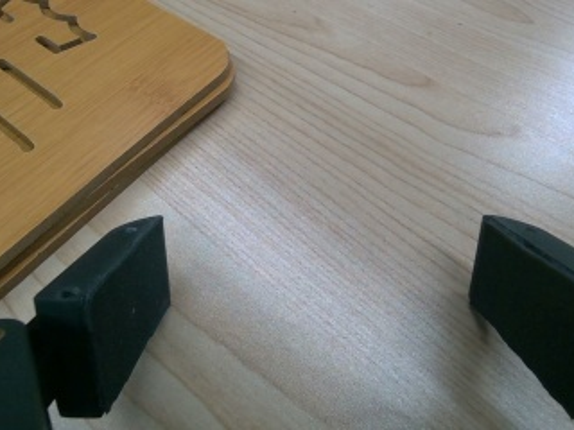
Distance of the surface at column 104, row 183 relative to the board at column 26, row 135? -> around 3.1 cm
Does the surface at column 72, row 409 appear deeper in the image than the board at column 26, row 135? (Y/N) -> N
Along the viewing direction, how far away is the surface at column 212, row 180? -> around 11.9 cm
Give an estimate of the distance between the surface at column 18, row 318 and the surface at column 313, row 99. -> around 10.8 cm
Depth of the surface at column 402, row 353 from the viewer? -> around 9.4 cm
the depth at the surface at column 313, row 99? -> around 13.5 cm
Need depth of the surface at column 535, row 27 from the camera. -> around 15.3 cm
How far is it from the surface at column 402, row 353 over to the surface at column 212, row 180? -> around 7.2 cm
